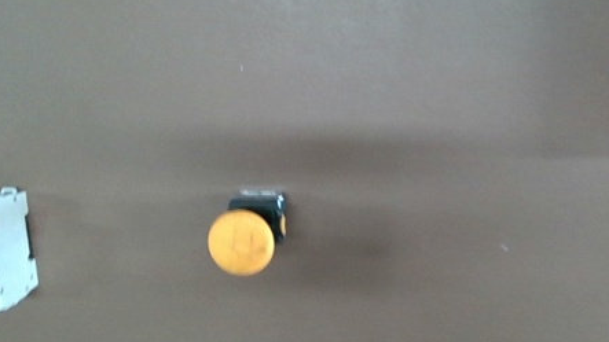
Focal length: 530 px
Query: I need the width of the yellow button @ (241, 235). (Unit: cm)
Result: approx. 4 cm
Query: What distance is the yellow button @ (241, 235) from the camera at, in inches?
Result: approx. 12 in
